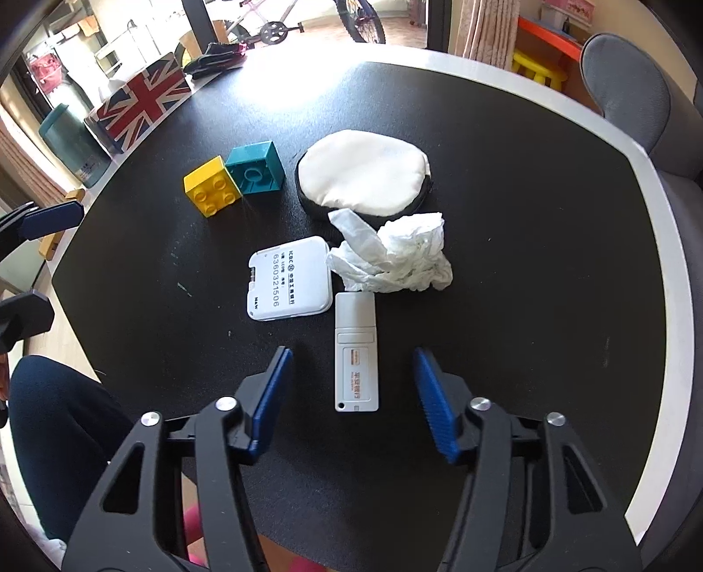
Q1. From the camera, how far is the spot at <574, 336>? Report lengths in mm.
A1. 116 mm.

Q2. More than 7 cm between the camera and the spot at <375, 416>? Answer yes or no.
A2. Yes.

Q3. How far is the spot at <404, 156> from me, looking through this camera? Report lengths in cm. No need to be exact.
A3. 15 cm.

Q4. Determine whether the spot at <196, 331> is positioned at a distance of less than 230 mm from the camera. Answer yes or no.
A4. Yes.

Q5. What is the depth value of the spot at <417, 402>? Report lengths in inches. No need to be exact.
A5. 5 in.

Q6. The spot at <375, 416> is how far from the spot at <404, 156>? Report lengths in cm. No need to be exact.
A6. 15 cm.

